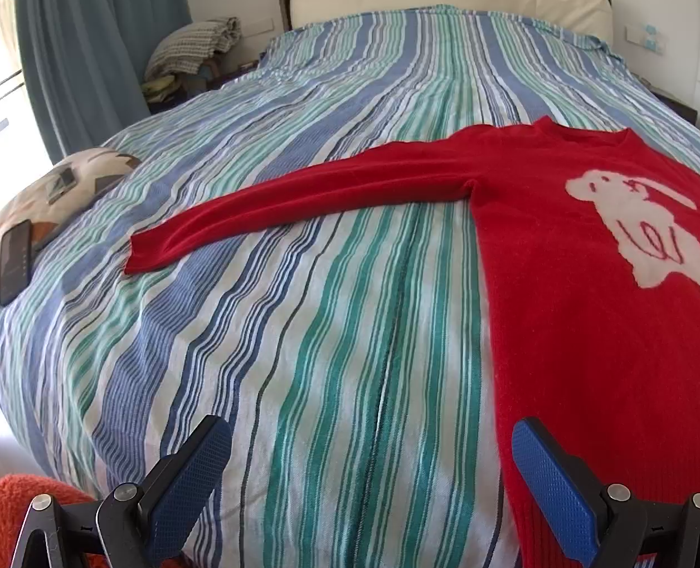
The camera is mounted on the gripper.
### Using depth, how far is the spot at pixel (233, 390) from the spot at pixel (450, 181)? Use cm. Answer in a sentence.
Going straight from the spot at pixel (233, 390) to the spot at pixel (450, 181) covers 23.7 cm.

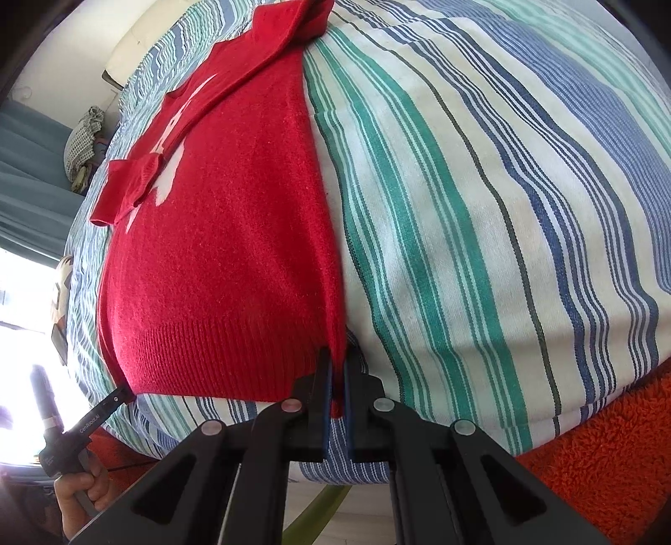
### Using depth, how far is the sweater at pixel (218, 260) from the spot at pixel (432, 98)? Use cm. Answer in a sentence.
Going straight from the sweater at pixel (218, 260) to the spot at pixel (432, 98) covers 13.4 cm.

